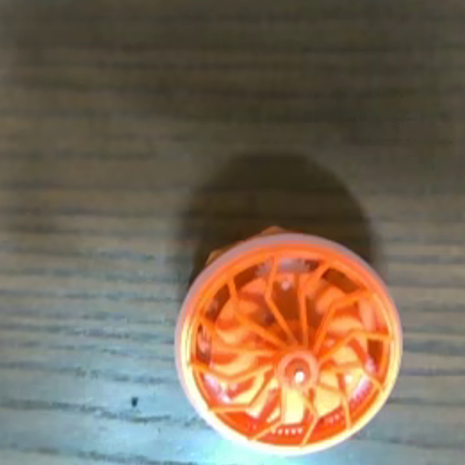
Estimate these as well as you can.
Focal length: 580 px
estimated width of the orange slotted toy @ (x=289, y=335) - 5.1 cm
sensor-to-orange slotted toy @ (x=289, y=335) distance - 12.5 cm
